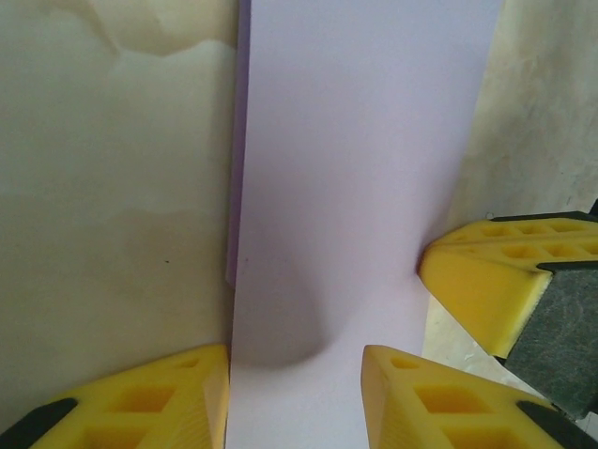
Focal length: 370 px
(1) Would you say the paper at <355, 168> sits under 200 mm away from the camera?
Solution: Yes
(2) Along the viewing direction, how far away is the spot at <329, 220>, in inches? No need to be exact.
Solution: 4
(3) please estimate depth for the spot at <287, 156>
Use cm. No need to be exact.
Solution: 9
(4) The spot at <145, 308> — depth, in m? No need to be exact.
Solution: 0.08
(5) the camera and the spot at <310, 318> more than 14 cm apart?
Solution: No
